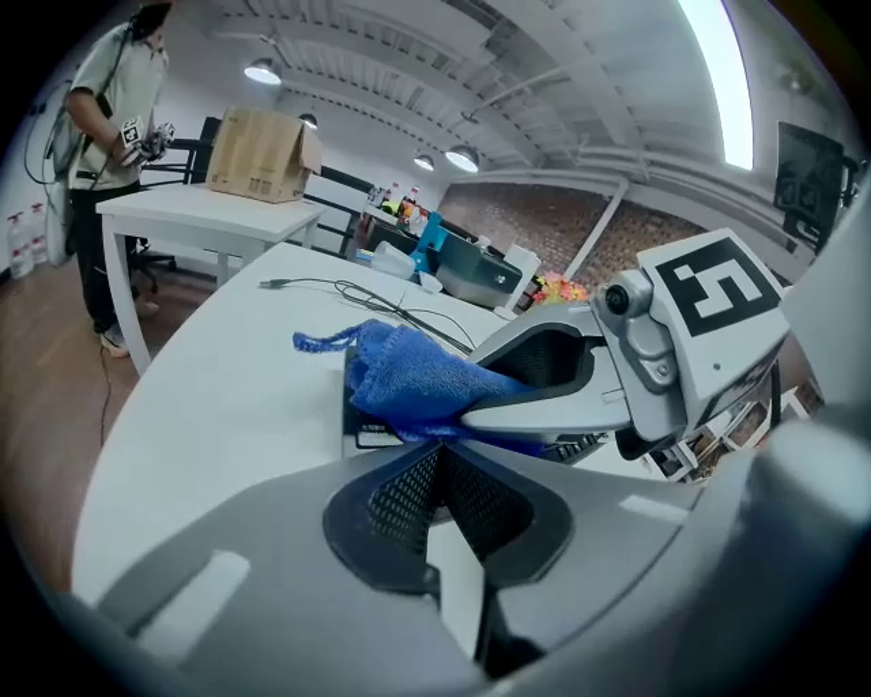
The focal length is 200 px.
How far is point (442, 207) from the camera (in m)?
5.31
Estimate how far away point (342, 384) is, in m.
0.15
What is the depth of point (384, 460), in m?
0.08
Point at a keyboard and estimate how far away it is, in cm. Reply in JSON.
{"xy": [370, 430], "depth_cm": 11.4}
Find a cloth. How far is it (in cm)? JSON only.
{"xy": [402, 376], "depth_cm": 10.2}
